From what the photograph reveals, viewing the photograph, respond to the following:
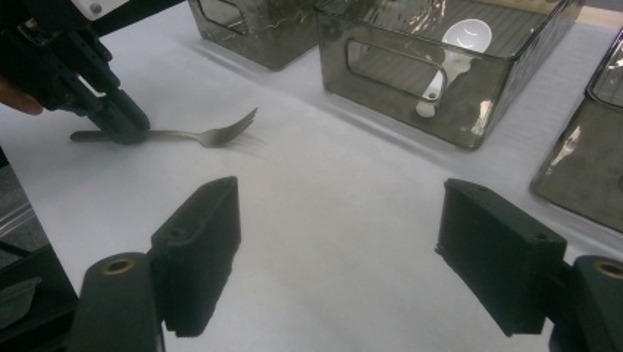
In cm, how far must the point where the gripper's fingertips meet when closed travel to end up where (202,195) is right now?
4.7

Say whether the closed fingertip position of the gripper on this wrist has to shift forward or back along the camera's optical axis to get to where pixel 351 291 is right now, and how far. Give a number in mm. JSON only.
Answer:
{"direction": "forward", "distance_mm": 69}

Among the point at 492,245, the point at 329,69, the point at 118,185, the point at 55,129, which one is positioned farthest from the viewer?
the point at 55,129

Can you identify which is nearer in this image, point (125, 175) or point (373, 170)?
point (373, 170)

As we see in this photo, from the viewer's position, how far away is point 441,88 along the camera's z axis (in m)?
0.215

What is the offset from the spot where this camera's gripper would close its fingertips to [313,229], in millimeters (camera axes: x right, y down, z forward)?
(-7, 29, 98)

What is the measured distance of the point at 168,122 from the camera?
11.86 inches

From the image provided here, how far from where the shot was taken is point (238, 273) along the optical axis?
0.640ft

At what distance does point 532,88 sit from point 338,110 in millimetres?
172

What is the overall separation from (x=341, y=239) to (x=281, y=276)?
0.044 meters

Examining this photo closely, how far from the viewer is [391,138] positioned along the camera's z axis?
0.257 metres

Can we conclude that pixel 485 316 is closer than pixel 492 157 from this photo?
Yes

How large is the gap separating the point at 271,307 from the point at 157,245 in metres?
0.129

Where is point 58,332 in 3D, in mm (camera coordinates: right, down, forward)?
(-192, 118, 240)

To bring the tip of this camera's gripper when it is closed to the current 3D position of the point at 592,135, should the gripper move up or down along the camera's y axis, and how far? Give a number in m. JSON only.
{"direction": "up", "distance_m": 0.027}

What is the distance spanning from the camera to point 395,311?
0.172 meters

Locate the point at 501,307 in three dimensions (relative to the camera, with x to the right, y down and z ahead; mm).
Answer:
(45, 31, 75)

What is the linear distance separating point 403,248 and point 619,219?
0.120 m

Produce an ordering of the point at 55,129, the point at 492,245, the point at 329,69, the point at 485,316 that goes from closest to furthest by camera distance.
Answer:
the point at 492,245 → the point at 485,316 → the point at 329,69 → the point at 55,129

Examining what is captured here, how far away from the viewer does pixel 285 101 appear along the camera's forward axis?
303 millimetres

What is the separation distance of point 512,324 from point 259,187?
0.188 meters

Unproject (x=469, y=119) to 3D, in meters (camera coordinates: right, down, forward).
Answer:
(0.109, -0.039, 0.218)

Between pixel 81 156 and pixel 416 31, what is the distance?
36.4 centimetres

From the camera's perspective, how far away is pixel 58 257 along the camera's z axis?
8.47 inches

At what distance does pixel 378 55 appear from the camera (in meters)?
0.244

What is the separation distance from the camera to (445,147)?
24.5 centimetres
